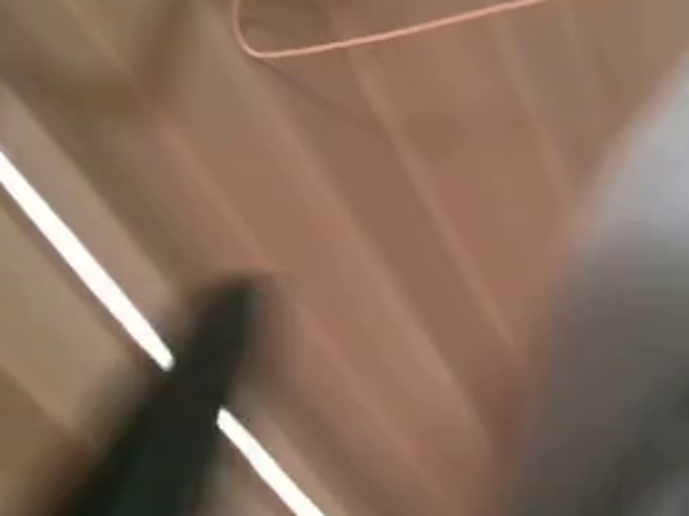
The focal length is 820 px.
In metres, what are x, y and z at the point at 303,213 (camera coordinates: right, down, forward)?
(-0.032, -0.037, 0.693)

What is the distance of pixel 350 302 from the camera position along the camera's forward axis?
735 millimetres

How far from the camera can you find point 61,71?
60.6cm

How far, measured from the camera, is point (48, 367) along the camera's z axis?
0.682m

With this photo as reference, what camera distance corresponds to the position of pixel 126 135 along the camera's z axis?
63.2cm

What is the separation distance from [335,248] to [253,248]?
2.81 inches

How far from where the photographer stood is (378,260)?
73.1 cm

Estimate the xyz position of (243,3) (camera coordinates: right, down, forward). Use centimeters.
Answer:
(-7.2, -18.7, 62.7)

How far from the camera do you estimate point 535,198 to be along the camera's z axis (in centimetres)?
77.3

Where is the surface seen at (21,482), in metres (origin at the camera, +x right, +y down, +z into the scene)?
(-0.283, 0.199, 0.731)

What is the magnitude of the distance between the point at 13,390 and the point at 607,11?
2.022 ft

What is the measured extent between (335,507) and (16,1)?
51.5 cm

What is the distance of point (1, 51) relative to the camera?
0.574 m

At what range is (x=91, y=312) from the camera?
639mm

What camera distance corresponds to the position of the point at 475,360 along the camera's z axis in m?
0.813

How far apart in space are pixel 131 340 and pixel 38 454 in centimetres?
16.8

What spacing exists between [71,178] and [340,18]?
0.237 metres

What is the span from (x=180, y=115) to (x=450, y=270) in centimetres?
28.4
